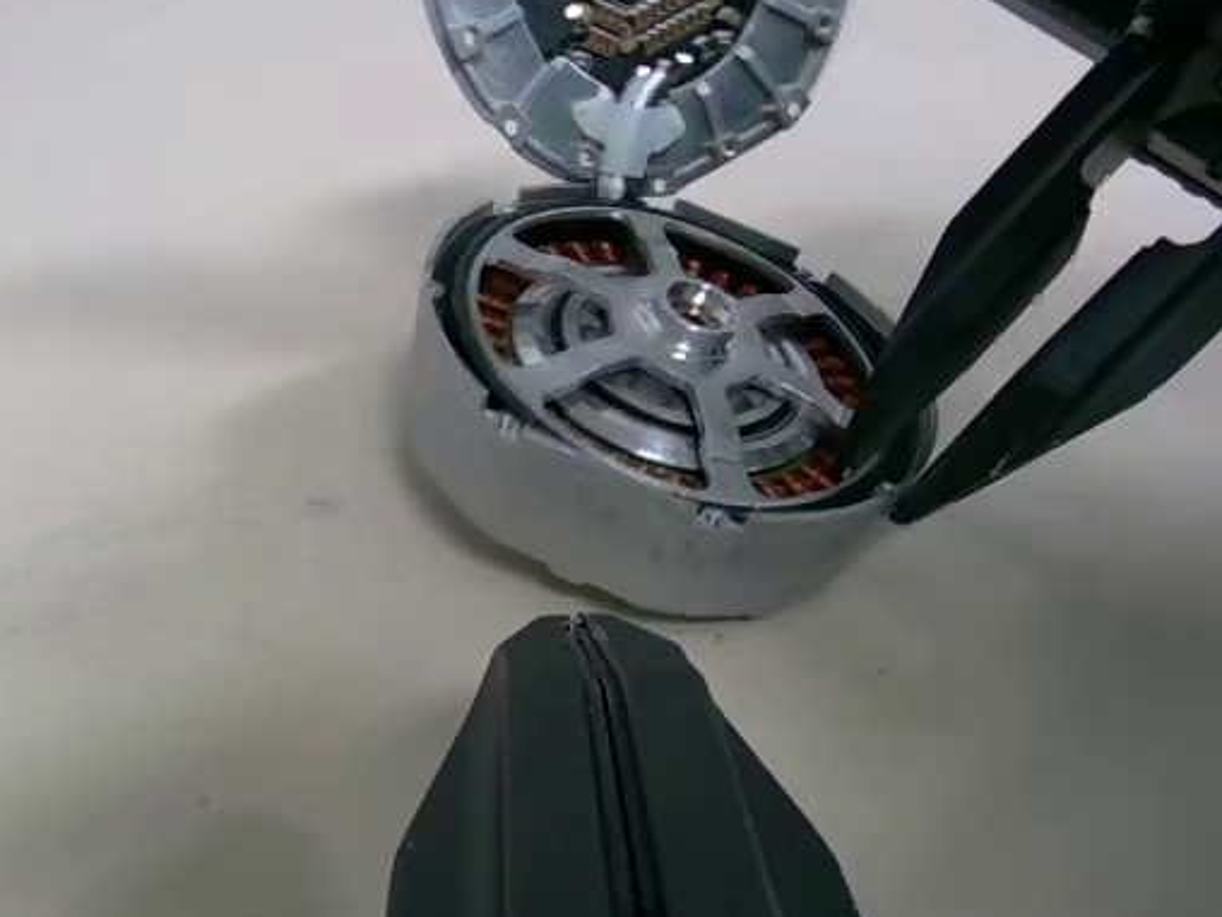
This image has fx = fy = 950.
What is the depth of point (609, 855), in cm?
6.1
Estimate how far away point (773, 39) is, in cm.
16.9
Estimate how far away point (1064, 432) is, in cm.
14.0
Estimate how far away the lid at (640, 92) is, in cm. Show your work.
True span: about 6.4 cm
Edges: (465, 92), (809, 92)
Span in the image = 809 - 465 = 344 px
Depth = focal length * true span / span in the image = 950 * 6.4 / 344 = 17.7 cm
